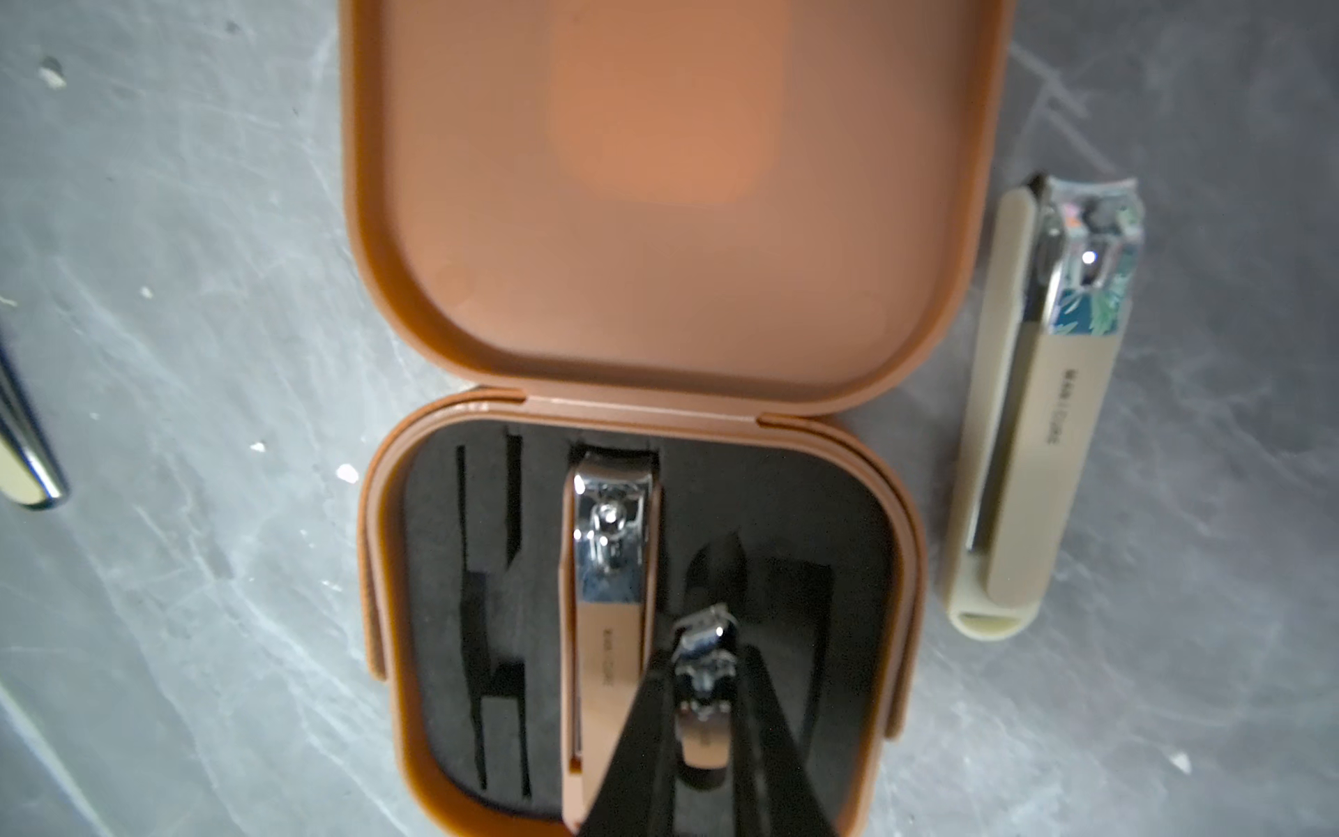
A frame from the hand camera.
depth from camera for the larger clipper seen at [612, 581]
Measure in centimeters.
9.1 cm
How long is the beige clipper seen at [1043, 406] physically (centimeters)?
8.7 cm
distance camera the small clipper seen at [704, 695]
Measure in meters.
0.088 m
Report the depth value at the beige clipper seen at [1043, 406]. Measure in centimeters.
8.6 cm
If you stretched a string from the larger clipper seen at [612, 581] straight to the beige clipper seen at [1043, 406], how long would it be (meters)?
0.086 m
